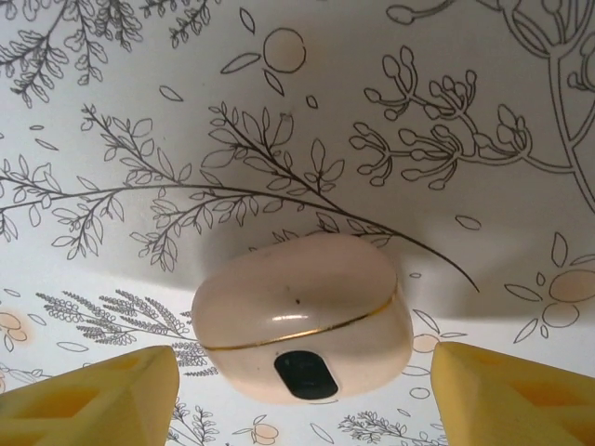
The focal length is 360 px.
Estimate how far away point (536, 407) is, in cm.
6.0
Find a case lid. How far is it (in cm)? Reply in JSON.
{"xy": [317, 281], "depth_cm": 7.8}
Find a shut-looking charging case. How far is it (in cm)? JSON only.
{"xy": [302, 321], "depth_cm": 7.9}
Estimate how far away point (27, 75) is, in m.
0.08
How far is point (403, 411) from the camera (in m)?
0.12
